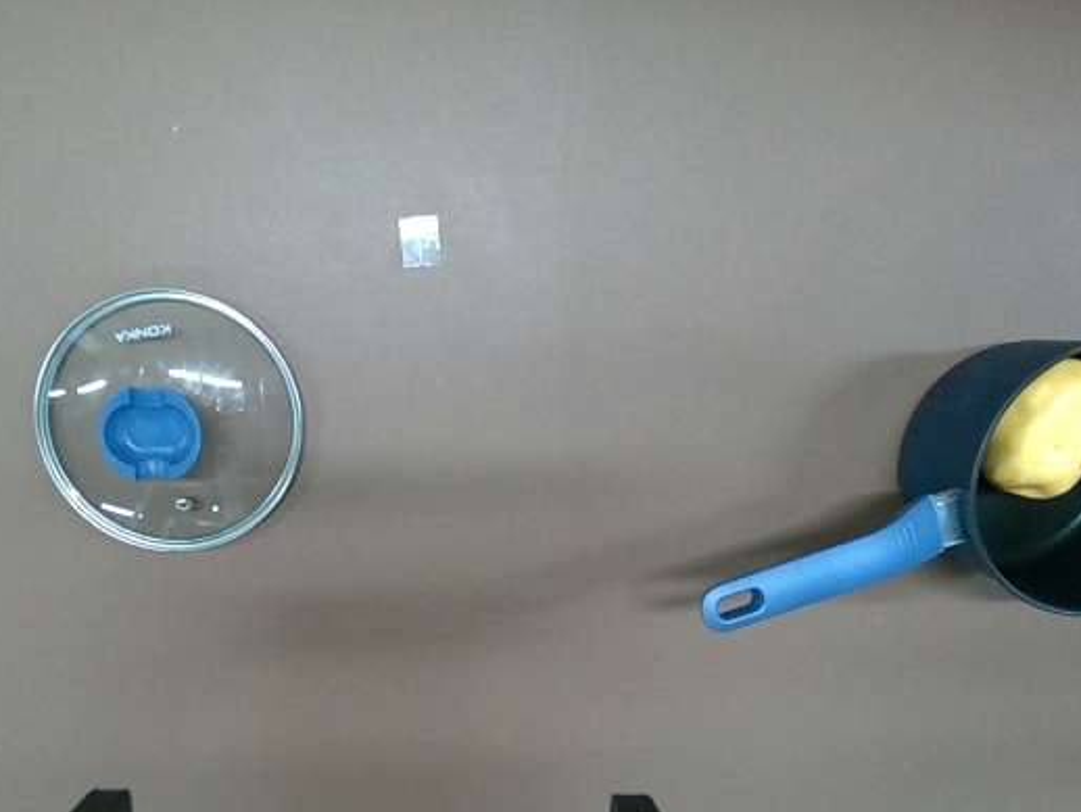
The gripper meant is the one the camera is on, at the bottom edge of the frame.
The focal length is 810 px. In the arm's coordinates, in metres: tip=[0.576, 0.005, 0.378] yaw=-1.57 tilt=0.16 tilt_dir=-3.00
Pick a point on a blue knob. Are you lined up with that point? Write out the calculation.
Blue knob: pixel (167, 422)
Spot straight below the gripper: (396, 458)
Offset right in the picture ≈ -0.133 m
Offset up in the picture ≈ 0.034 m
Picture right, in the arm's axes = (cos(yaw), sin(yaw)) = (cos(-1.57), sin(-1.57)) = (0.001, -1.000)
Picture up, in the arm's axes = (-sin(yaw), cos(yaw)) = (1.000, 0.001)
Move = offset right × picture right + offset up × picture up = -0.133 × (0.001, -1.000) + 0.034 × (1.000, 0.001) = (0.034, 0.133) m
Target = tip + move = (0.576, 0.005) + (0.034, 0.133) = (0.610, 0.138) m
Length of the move = √(0.034² + 0.133²) = 0.137 m
Lined up (within 0.02 m)? 0.137 ≥ 0.02, so no
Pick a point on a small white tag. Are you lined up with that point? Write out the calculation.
Small white tag: pixel (420, 243)
Spot straight below the gripper: (396, 458)
Offset right in the picture ≈ 0.019 m
Offset up in the picture ≈ 0.136 m
Picture right, in the arm's axes = (cos(yaw), sin(yaw)) = (cos(-1.57), sin(-1.57)) = (0.001, -1.000)
Picture up, in the arm's axes = (-sin(yaw), cos(yaw)) = (1.000, 0.001)
Move = offset right × picture right + offset up × picture up = 0.019 × (0.001, -1.000) + 0.136 × (1.000, 0.001) = (0.136, -0.019) m
Target = tip + move = (0.576, 0.005) + (0.136, -0.019) = (0.712, -0.014) m
Length of the move = √(0.136² + (-0.019)²) = 0.137 m
Lined up (within 0.02 m)? 0.137 ≥ 0.02, so no
